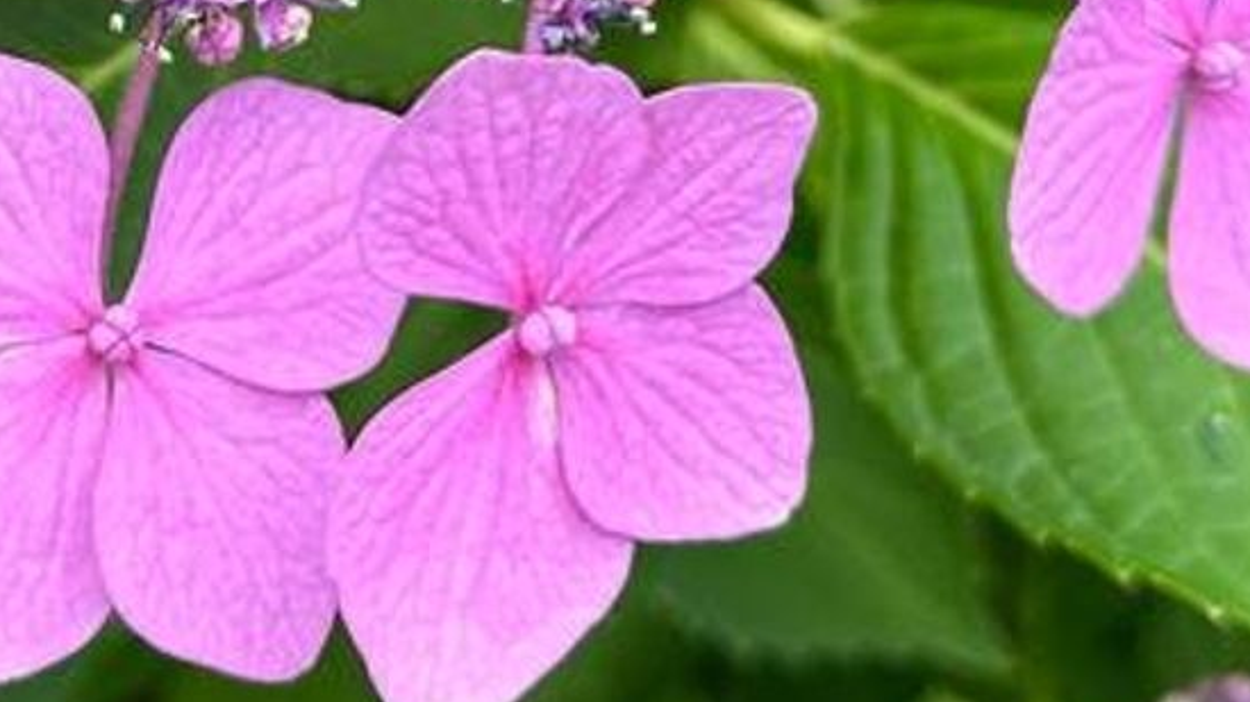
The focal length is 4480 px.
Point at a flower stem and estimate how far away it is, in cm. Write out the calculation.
Position in the image: (130, 128)
Edge pixels: (103, 276), (153, 21)
Size in the image = sqrt((153 - 103)^2 + (276 - 21)^2) = 260 px
True size ≈ 1.5 cm
Distance = focal length * true size / size in the image = 4480 * 1.5 / 260 = 25.8 cm
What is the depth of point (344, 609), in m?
0.250
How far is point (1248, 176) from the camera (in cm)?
25.7
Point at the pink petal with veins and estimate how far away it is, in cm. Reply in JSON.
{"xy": [464, 548], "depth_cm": 25.1}
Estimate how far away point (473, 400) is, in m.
0.253
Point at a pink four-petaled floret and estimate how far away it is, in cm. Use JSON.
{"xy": [569, 366], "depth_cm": 25.4}
